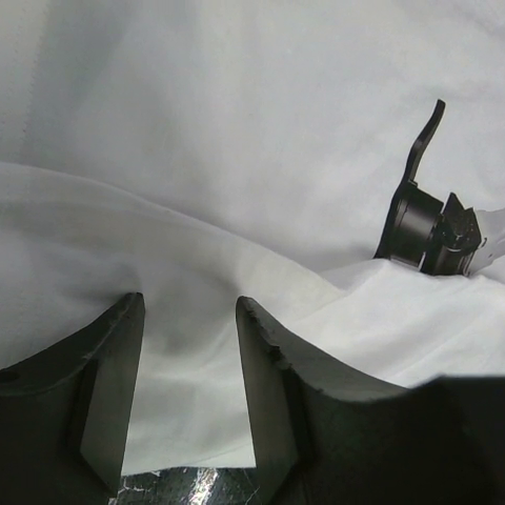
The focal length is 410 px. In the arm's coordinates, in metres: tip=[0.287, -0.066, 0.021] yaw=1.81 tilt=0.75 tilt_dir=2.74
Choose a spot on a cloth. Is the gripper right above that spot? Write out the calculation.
Cloth: at (241, 130)
Where the gripper would land: (184, 307)
Error right in the picture ~ 0.027 m
Error up in the picture ~ 0.062 m
Picture right, in the arm's axes = (cos(yaw), sin(yaw)) = (cos(1.81), sin(1.81)) = (-0.237, 0.972)
Picture up, in the arm's axes = (-sin(yaw), cos(yaw)) = (-0.972, -0.237)
Move = error right * picture right + error up * picture up = 0.027 * (-0.237, 0.972) + 0.062 * (-0.972, -0.237) = (-0.067, 0.012) m
New position = tip + move = (0.287, -0.066) + (-0.067, 0.012) = (0.220, -0.054) m
Length of the move = sqrt((-0.067)**2 + 0.012**2) = 0.068 m
Lined up (within 0.02 m)? 0.068 >= 0.02, so no
